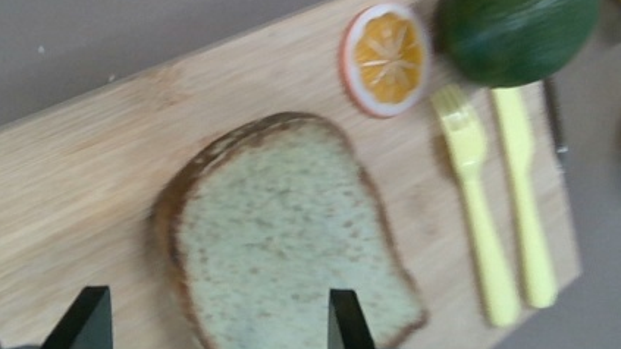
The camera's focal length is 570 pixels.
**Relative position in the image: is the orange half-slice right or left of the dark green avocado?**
left

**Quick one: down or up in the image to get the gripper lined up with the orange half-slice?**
up

